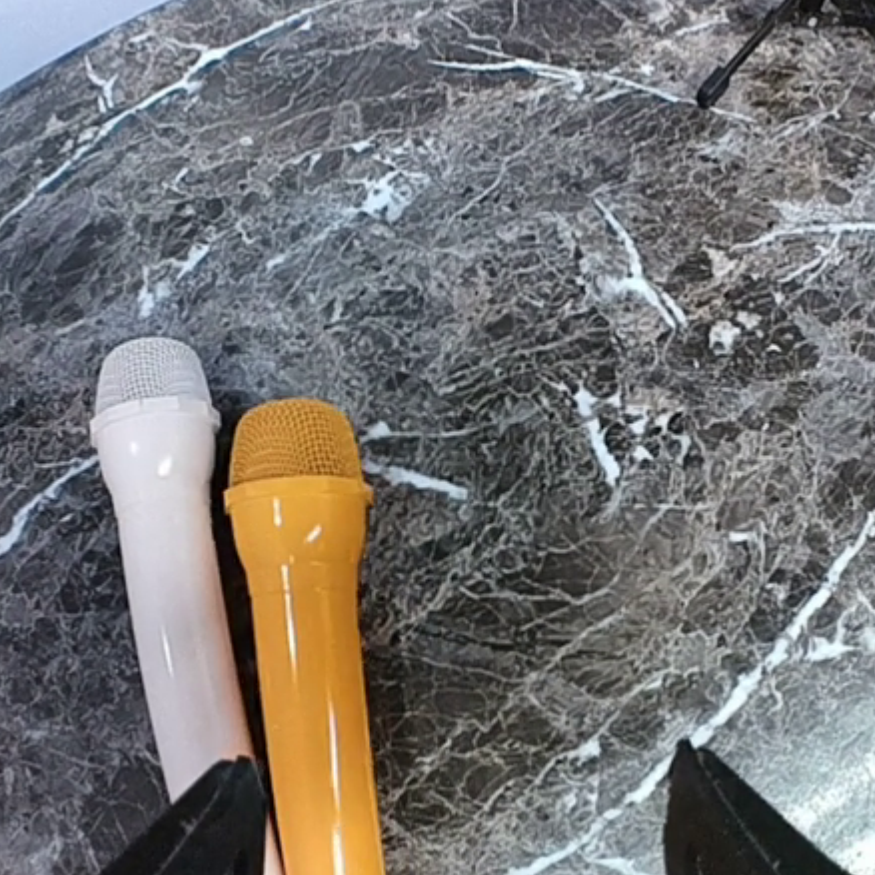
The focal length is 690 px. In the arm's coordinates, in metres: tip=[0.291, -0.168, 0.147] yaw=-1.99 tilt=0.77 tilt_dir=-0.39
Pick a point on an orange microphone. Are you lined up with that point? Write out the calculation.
Orange microphone: at (298, 498)
Spot straight below the gripper: (476, 726)
Offset right in the image: about -0.052 m
Offset up in the image: about 0.071 m
Image right, in the arm's axes = (cos(yaw), sin(yaw)) = (cos(-1.99), sin(-1.99)) = (-0.407, -0.913)
Image up, in the arm's axes = (-sin(yaw), cos(yaw)) = (0.913, -0.407)
Move = offset right * image right + offset up * image up = -0.052 * (-0.407, -0.913) + 0.071 * (0.913, -0.407) = (0.086, 0.019) m
New position = tip + move = (0.291, -0.168) + (0.086, 0.019) = (0.377, -0.149) m
Length of the move = sqrt(0.086^2 + 0.019^2) = 0.088 m
Lined up (within 0.02 m)? 0.088 >= 0.02, so no
